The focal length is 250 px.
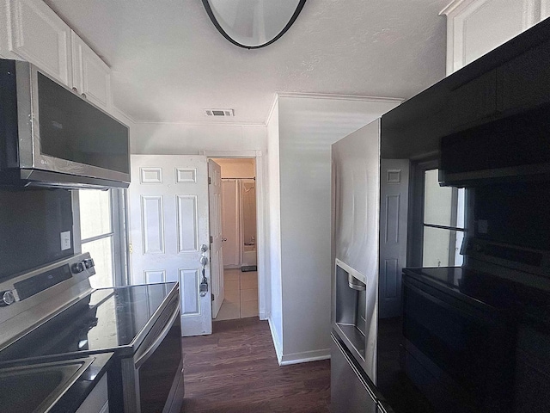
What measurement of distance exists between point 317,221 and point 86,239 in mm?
2037

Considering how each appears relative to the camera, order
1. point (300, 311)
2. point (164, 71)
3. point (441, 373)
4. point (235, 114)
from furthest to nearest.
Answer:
1. point (235, 114)
2. point (300, 311)
3. point (164, 71)
4. point (441, 373)

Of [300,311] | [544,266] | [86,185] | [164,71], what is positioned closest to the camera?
[544,266]

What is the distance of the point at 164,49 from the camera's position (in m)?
1.52

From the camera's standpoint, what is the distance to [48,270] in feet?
4.17

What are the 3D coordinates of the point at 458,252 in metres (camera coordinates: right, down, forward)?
(0.48, 0.12, 0.66)

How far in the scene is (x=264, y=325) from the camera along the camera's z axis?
9.72ft

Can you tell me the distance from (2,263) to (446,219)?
171cm

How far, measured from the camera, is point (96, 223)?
240 centimetres

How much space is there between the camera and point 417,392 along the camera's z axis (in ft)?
2.72

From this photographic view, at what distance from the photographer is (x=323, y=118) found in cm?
225

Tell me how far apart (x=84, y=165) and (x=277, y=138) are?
1.52 m

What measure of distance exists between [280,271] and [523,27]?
2.02 m

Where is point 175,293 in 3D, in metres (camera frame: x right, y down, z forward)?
(-0.67, 0.59, 1.69)

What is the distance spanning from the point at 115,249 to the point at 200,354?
1.42 metres

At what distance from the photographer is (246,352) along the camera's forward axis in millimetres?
2443

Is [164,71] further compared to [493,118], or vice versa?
[164,71]

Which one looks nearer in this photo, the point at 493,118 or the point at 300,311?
the point at 493,118

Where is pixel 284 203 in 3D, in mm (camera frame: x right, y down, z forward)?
(81, -27, 2229)

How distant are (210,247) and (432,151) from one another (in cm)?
263

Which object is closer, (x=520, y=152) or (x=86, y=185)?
(x=520, y=152)

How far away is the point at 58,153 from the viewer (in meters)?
0.89

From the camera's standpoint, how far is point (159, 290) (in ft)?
5.36
